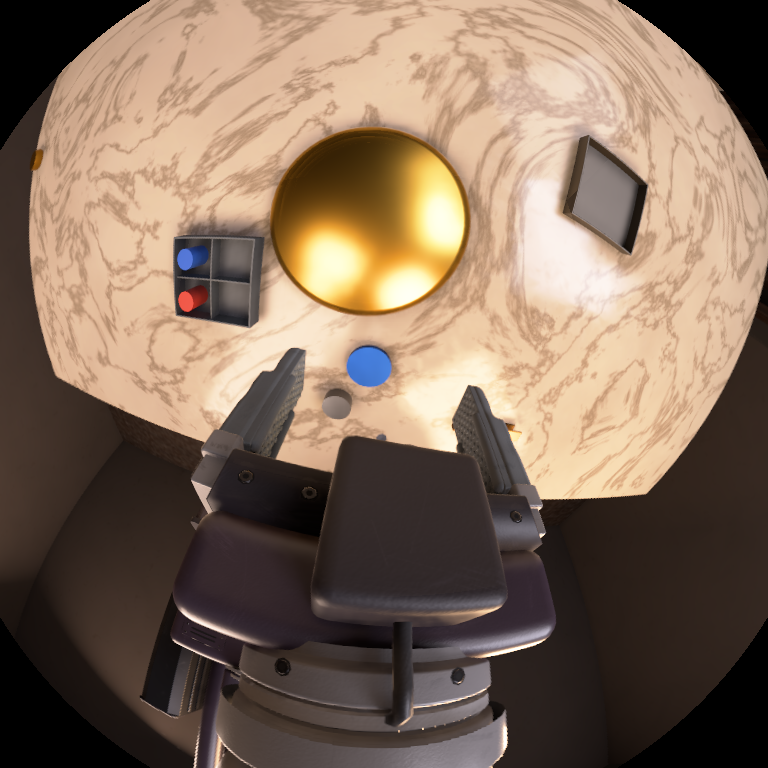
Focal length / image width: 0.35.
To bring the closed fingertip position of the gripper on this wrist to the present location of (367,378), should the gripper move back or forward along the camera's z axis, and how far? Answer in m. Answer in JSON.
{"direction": "forward", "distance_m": 0.259}

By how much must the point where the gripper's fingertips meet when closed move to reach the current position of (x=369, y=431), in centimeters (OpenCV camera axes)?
(-2.7, 8.5, 33.1)

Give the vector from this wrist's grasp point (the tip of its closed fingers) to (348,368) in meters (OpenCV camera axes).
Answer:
(-0.054, -0.025, 0.251)

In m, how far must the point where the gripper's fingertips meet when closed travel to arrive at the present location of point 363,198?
0.25

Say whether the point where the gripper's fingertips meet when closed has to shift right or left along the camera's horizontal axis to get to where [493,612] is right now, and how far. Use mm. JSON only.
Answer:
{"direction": "right", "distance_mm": 25}

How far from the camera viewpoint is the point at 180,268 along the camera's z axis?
0.31 metres

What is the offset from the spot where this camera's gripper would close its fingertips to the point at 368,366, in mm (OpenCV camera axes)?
(-23, -28, 248)

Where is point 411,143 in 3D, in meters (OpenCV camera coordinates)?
(0.032, -0.280, 0.226)

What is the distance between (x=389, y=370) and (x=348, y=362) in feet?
0.21

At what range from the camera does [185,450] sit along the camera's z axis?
1701mm

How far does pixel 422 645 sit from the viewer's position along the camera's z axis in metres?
0.04

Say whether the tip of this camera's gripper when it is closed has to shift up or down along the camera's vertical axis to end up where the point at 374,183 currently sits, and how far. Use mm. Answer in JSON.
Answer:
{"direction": "up", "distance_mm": 236}

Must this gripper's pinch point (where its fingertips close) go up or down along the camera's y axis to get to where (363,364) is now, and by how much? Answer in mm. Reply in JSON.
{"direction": "up", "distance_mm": 31}

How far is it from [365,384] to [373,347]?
6.4cm

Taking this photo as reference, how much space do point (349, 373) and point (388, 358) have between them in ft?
0.21

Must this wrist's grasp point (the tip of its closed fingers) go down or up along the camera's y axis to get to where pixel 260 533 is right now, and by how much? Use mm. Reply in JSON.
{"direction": "down", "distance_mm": 32}

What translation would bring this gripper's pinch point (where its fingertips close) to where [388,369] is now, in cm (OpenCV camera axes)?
(0.7, -2.4, 24.9)

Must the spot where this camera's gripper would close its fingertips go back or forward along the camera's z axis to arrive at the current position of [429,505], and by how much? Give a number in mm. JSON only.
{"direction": "back", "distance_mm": 114}

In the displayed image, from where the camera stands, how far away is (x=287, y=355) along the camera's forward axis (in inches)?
5.34

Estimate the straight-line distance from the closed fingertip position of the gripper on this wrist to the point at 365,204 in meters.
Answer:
0.24
